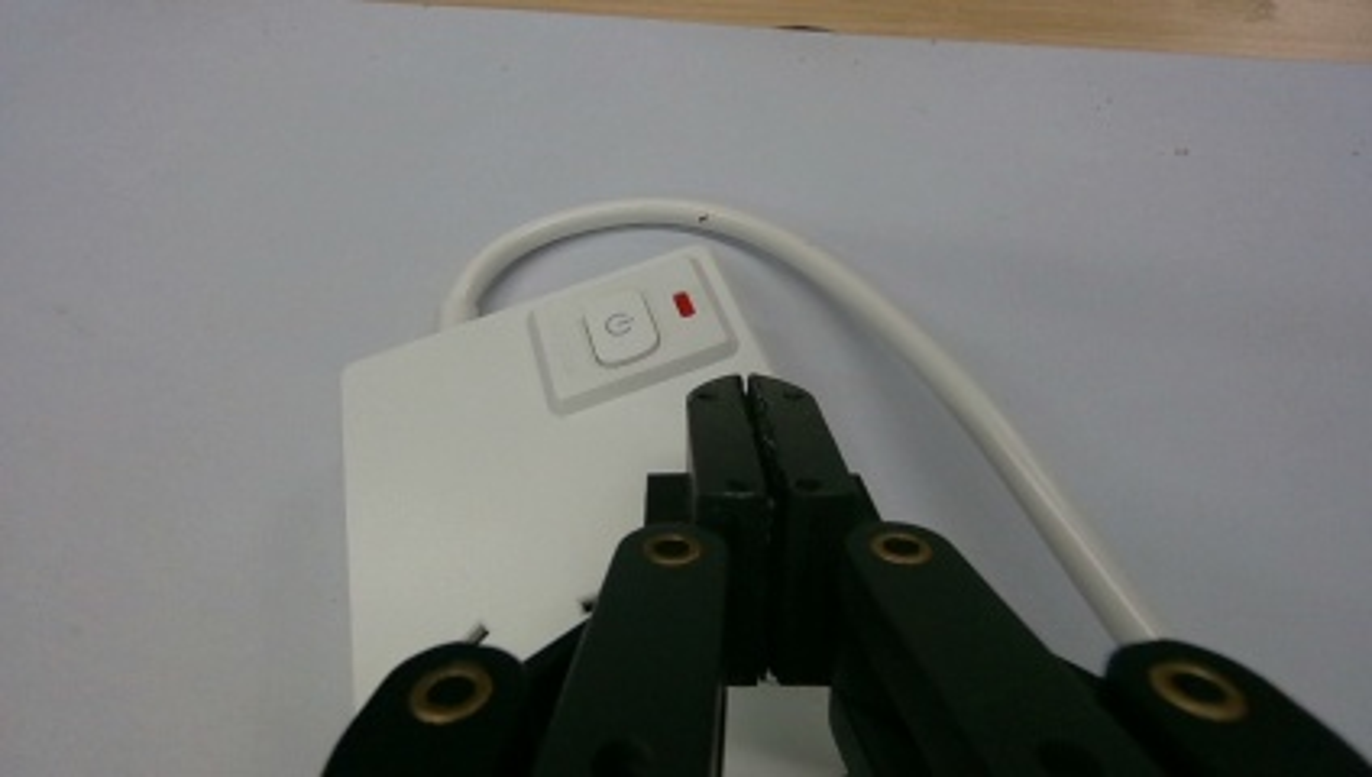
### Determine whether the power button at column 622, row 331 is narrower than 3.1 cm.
yes

